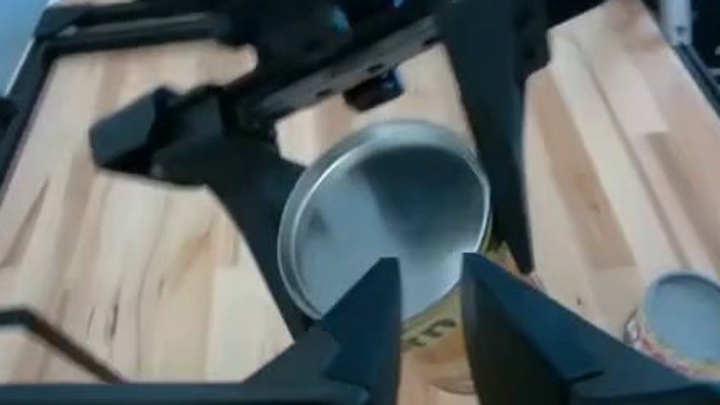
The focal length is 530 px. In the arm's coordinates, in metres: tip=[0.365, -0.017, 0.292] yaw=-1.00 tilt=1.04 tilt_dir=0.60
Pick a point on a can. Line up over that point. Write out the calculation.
Can: pixel (686, 327)
Going straight down, the gripper lands at: (426, 359)
Offset right in the image ≈ 0.181 m
Offset up in the image ≈ 0.095 m
Image right, in the arm's axes = (cos(yaw), sin(yaw)) = (cos(-1.00), sin(-1.00)) = (0.540, -0.841)
Image up, in the arm's axes = (-sin(yaw), cos(yaw)) = (0.841, 0.540)
Move = offset right × image right + offset up × image up = 0.181 × (0.540, -0.841) + 0.095 × (0.841, 0.540) = (0.178, -0.101) m
New position = tip + move = (0.365, -0.017) + (0.178, -0.101) = (0.543, -0.118) m
Distance to move = √(0.178² + (-0.101)²) = 0.205 m
Lined up before moving (within 0.02 m)? 0.205 ≥ 0.02, so no
